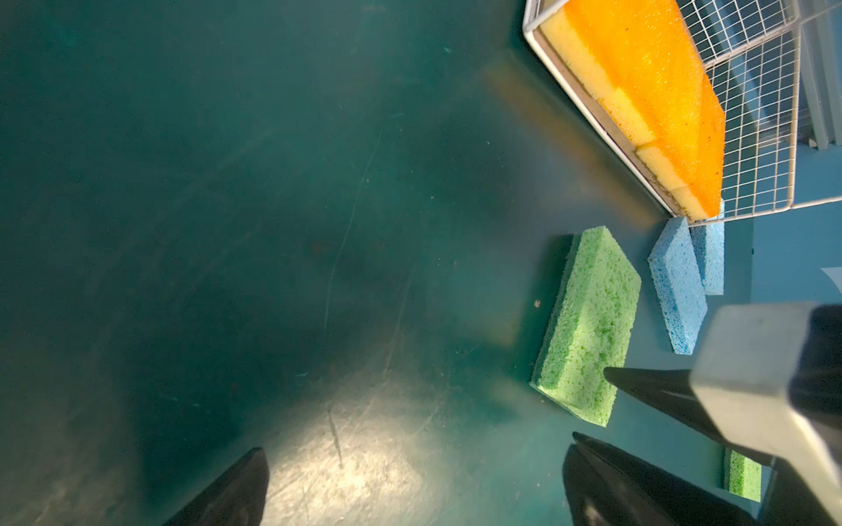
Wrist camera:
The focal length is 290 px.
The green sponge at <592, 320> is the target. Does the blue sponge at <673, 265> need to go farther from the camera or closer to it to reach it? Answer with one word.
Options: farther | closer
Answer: closer
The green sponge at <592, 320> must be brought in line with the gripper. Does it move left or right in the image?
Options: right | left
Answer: left
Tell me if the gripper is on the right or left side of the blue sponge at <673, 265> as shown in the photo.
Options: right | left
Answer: left
